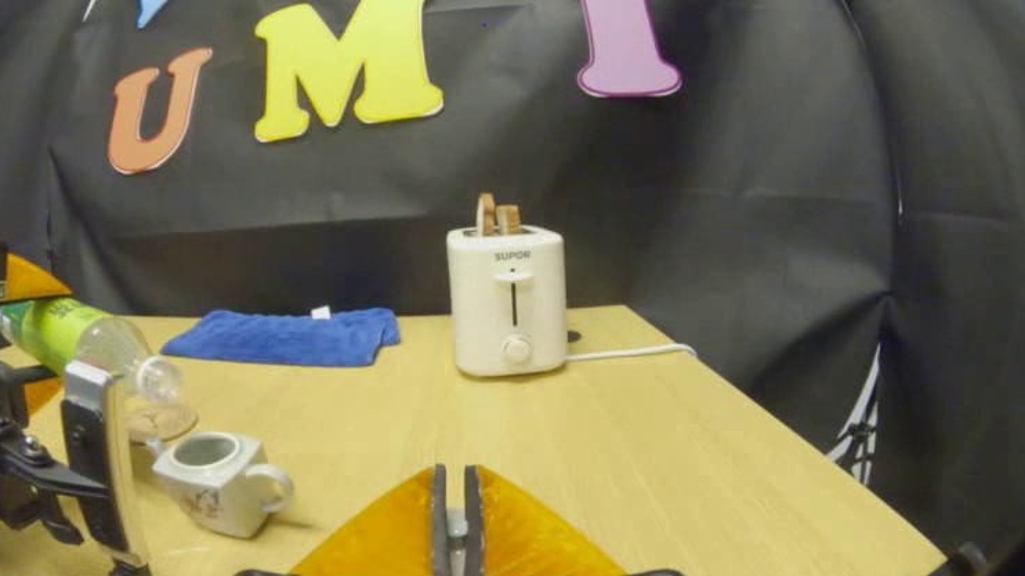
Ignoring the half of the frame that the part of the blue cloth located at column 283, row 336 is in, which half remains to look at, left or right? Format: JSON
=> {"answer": "right"}
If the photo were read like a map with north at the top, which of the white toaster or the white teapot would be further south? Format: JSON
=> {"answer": "the white teapot"}
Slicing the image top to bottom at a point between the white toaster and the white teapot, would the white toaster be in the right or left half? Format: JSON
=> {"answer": "right"}
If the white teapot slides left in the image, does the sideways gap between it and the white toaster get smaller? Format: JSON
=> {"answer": "no"}
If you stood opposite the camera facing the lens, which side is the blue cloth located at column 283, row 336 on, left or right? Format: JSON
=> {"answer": "right"}
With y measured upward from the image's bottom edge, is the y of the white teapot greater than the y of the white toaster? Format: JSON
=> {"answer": "no"}
